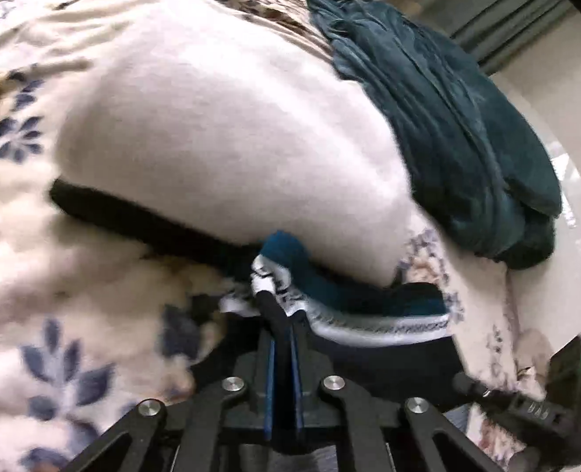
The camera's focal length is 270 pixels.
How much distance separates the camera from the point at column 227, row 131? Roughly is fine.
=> about 12 centimeters
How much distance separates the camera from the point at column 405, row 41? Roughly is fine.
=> about 46 centimeters
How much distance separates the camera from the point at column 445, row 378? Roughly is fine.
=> about 17 centimeters
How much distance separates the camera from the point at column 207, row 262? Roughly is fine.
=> about 17 centimeters
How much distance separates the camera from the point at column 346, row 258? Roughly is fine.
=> about 18 centimeters
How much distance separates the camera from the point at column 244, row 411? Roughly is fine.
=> about 6 centimeters
